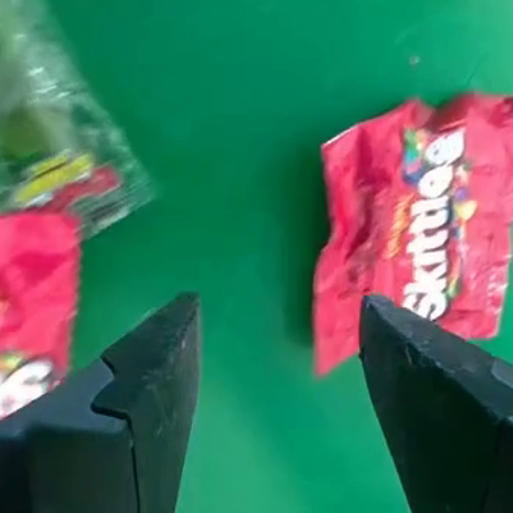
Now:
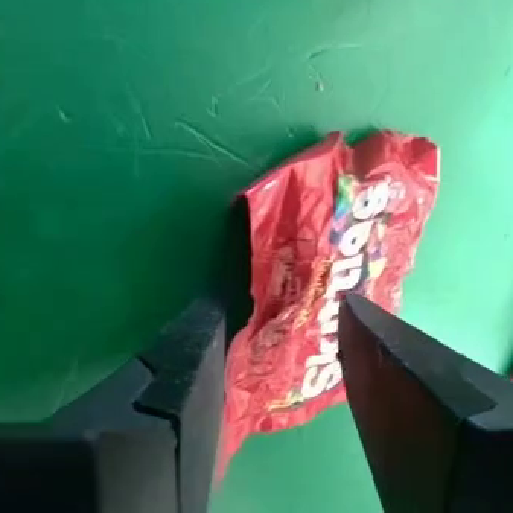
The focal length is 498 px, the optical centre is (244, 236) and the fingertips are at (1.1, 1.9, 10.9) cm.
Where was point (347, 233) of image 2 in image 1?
[425, 177]
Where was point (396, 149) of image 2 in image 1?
[478, 107]
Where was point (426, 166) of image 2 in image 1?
out of view
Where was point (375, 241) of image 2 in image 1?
[458, 185]
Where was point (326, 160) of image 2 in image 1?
[394, 119]
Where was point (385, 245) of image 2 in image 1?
[473, 189]
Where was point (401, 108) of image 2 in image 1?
[498, 70]
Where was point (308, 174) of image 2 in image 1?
[377, 130]
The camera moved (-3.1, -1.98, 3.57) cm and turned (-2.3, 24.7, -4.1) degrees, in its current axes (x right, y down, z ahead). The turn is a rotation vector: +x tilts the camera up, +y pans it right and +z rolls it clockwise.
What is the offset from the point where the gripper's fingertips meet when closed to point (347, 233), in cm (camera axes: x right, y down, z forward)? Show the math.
Same point in image 1: (425, 177)
Lens distortion: small
Without the rotation = (425, 177) rotated by (2.3, -24.7, 4.1) degrees = (208, 165)
Shift in x = 208 − 347 = -139 px
Pixels from centre = 208 − 244 = -36 px
Depth = (focal length × move right − pixels from centre × move ahead) / shift = (498 × (-3.1) − (-36) × 3.57) / (-139) = (-1543.8 − (-128.52)) / (-139) = -1415.28 / (-139) = 10.2 cm
Right of the camera = (x − centre x) × depth / focal length = (347 − 244) × 10.2 / 498 = 2.1 cm
Down from the camera = (y − centre y) × depth / focal length = (233 − 236) × 10.2 / 498 = -0.1 cm
Offset = (right, down, depth) − fingertips = (2.1, -0.1, 10.2) − (1.1, 1.9, 10.9) = (1.0, -2.0, -0.7) cm
Would the fingertips close on that exact spot? no
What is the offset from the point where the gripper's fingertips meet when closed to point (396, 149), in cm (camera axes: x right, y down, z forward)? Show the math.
Same point in image 1: (478, 107)
Lens distortion: small
Without the rotation = (478, 107) rotated by (2.3, -24.7, 4.1) degrees = (258, 107)
Shift in x = 258 − 396 = -138 px
Pixels from centre = 258 − 244 = 14 px
Depth = (focal length × move right − pixels from centre × move ahead) / shift = (498 × (-3.1) − 14 × 3.57) / (-138) = (-1543.8 − 49.98) / (-138) = -1593.78 / (-138) = 11.5 cm
Right of the camera = (x − centre x) × depth / focal length = (396 − 244) × 11.5 / 498 = 3.5 cm
Down from the camera = (y − centre y) × depth / focal length = (149 − 236) × 11.5 / 498 = -2.0 cm
Offset = (right, down, depth) − fingertips = (3.5, -2.0, 11.5) − (1.1, 1.9, 10.9) = (2.4, -3.9, 0.6) cm
Would the fingertips close on that exact spot? no
